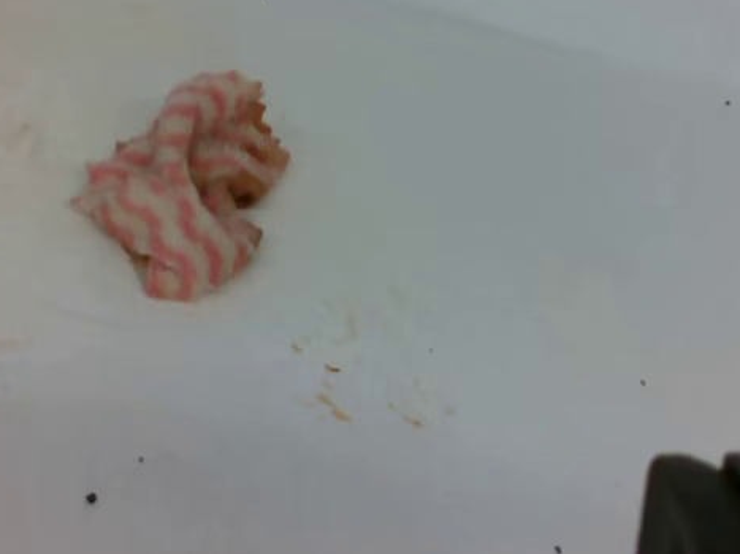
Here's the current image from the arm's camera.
Tell me how far into the scene the point at <382, 524> sits, measured from the camera. No need to be exact. Reply in plain English.
Answer: Estimated at 32 cm.
dist the point at <230, 355> to the point at <189, 320>? No need to be exact. Reply in plain English.
Answer: 2 cm
I need to know if the point at <189, 320> is closer than 80 cm to the camera.
Answer: yes
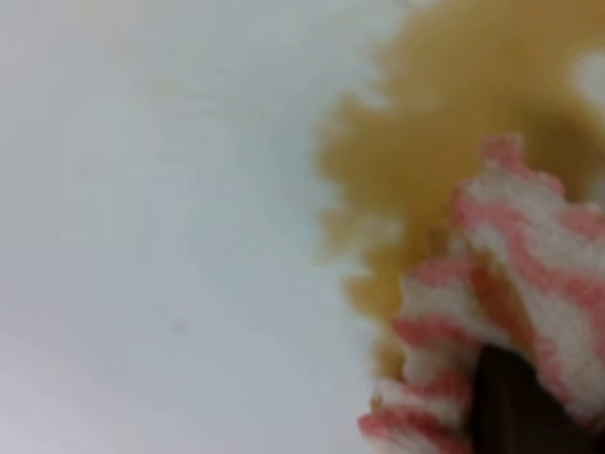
Tell me how far into the scene the point at <149, 438> sits, measured from the camera. No need to be exact. Reply in plain English.
Answer: Estimated at 17 cm.
dist the point at <149, 438> to the point at <272, 428>? No need to be exact. Reply in plain English.
Answer: 4 cm
I need to know if the point at <272, 428> is closer than 37 cm to the camera.
Answer: yes
